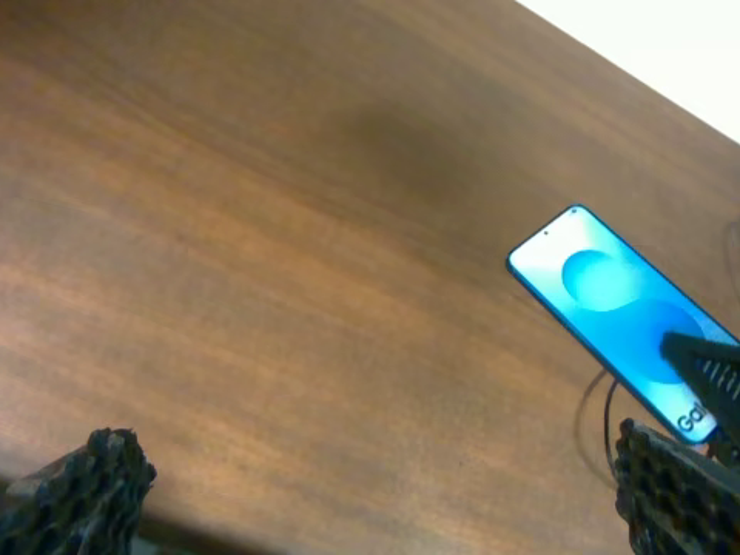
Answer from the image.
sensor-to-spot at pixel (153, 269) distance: 44.4 centimetres
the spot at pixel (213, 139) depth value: 49.3 centimetres
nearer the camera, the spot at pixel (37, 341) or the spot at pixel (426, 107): The spot at pixel (37, 341)
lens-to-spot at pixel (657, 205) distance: 65.6 centimetres
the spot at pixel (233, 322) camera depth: 45.2 centimetres
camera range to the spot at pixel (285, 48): 54.5 centimetres
